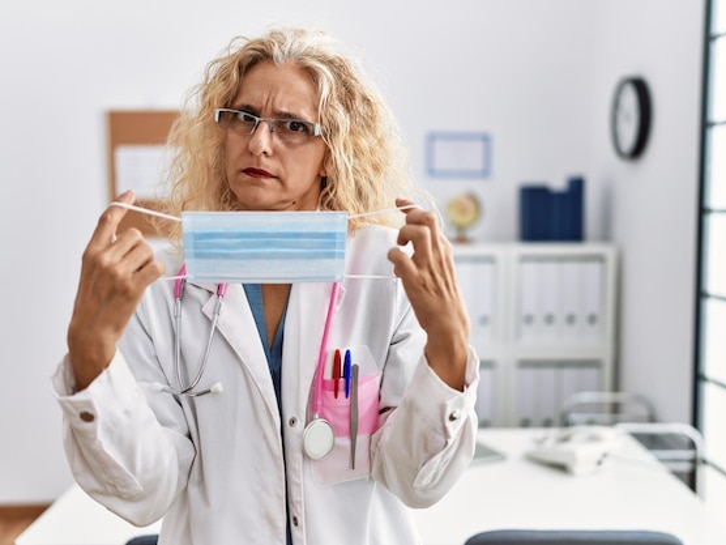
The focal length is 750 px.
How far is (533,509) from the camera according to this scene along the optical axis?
1.88 meters

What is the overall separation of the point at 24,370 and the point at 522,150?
276cm

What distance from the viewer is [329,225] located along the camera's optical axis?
3.97 feet

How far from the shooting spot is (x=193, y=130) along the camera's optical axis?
56.8 inches

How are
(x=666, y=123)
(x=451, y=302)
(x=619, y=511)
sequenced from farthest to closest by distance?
(x=666, y=123), (x=619, y=511), (x=451, y=302)

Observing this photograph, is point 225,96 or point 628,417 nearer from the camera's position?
point 225,96

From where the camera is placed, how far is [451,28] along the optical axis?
373cm

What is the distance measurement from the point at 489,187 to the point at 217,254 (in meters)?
2.77

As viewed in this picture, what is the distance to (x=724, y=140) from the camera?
2611mm

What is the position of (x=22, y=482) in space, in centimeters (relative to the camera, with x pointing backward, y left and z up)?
(-389, 176, -109)

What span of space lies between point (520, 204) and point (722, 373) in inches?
49.6

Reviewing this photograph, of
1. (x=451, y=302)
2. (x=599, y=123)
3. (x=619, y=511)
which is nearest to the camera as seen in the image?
(x=451, y=302)

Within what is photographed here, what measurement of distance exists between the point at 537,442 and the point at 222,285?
4.44 ft

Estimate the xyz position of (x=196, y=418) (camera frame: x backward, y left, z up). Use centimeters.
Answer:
(-124, 27, -24)

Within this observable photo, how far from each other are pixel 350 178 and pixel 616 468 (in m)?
1.35

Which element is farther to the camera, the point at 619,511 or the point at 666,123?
the point at 666,123

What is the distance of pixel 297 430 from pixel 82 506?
0.93 metres

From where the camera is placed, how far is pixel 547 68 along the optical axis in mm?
3731

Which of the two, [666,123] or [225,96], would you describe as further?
[666,123]

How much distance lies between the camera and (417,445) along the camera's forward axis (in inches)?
44.5

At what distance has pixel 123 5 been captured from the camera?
12.3 ft

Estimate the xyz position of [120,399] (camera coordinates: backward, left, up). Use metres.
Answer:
(-1.06, 0.34, -0.18)

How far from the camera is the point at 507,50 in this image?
12.2 ft
